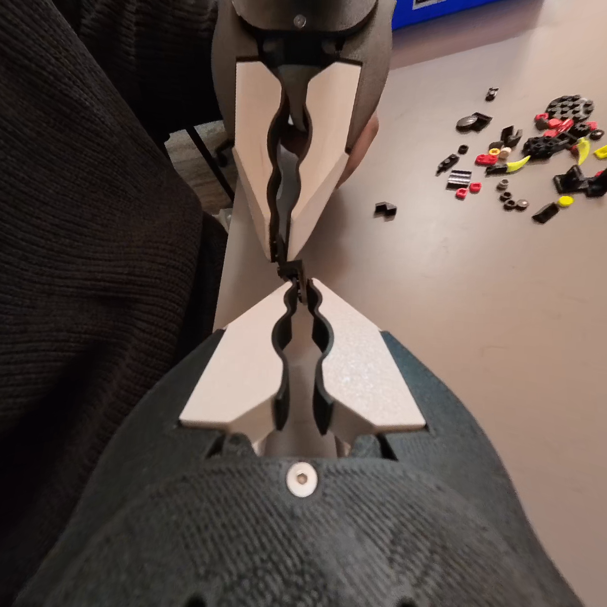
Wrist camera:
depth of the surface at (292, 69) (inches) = 5.6
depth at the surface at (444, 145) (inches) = 9.4
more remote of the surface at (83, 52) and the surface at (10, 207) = surface at (83, 52)
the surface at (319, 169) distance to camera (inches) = 5.2
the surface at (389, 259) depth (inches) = 8.1
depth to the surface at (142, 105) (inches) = 10.8
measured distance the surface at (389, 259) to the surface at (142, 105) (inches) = 12.2
